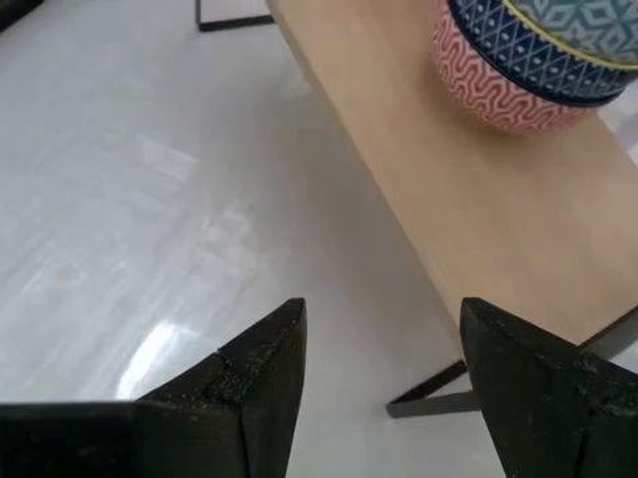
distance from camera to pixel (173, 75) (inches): 16.2
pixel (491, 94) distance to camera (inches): 8.7
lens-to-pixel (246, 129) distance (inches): 16.0
